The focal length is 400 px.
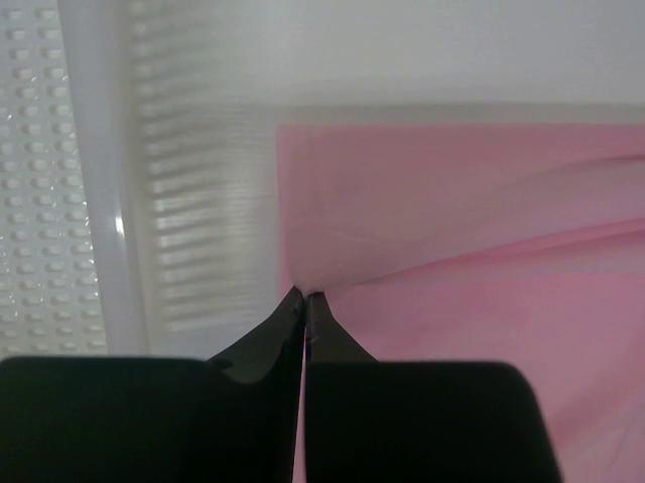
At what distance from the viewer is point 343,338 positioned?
92 mm

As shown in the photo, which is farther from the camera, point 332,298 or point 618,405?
point 618,405

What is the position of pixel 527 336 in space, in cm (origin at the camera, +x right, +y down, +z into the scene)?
(13.8, 6.2, 26.5)

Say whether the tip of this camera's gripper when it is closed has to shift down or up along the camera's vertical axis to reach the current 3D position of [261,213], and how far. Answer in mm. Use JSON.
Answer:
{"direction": "up", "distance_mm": 35}

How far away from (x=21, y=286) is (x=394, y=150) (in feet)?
0.752

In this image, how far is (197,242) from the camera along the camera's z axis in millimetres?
231

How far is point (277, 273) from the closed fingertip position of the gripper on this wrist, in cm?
9.1

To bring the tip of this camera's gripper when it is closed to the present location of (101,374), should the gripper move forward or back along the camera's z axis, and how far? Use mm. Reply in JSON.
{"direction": "back", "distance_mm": 116}

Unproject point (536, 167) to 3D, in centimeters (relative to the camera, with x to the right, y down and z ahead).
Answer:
(13.2, -4.8, 24.2)

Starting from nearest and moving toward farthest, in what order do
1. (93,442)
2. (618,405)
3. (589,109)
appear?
(93,442) → (589,109) → (618,405)

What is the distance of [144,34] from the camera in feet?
0.691

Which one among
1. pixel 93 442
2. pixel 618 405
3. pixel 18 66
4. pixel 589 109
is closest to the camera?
pixel 93 442

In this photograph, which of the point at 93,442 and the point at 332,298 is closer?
the point at 93,442

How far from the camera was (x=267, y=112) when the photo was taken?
0.223m

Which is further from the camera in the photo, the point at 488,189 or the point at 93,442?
the point at 488,189

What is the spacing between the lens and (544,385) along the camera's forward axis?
0.274 metres

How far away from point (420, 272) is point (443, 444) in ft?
0.748

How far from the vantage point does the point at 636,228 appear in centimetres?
25.5

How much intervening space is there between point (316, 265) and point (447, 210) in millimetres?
87

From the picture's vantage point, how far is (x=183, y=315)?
0.236m

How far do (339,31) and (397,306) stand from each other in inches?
6.57

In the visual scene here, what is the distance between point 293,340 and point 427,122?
0.183 metres

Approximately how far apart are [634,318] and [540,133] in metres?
0.145

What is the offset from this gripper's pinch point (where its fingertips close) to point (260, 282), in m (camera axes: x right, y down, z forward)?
(-0.031, 0.006, 0.088)

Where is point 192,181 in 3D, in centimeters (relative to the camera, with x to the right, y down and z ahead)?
(-7.4, -3.6, 22.5)

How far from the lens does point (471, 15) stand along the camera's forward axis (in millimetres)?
226

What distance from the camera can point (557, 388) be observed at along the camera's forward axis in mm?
275
